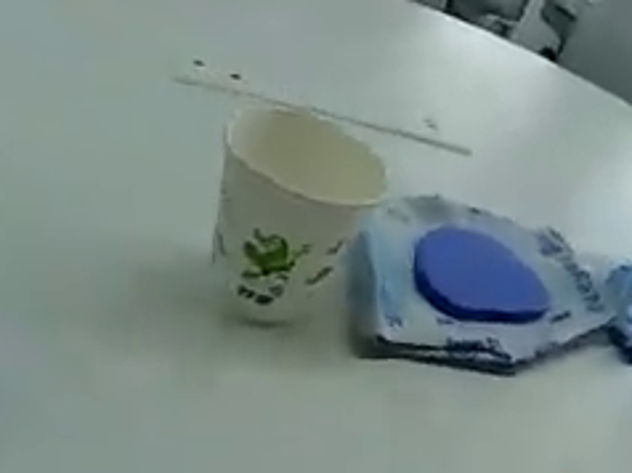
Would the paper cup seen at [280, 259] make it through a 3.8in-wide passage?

yes

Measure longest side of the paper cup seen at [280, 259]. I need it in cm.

9.7cm

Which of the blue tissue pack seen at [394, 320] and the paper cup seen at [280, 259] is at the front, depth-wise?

the paper cup

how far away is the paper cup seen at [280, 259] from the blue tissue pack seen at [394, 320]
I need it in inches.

3.2in

